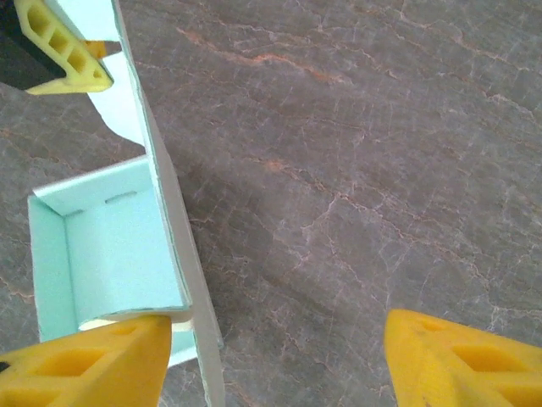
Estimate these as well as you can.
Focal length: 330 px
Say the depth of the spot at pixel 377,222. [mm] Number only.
271
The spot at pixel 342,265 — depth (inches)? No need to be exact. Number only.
10
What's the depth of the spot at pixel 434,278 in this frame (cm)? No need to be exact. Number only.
26
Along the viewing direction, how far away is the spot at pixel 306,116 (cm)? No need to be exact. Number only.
30
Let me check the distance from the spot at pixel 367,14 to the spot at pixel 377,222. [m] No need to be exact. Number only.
0.21
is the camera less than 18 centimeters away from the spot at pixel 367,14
No.
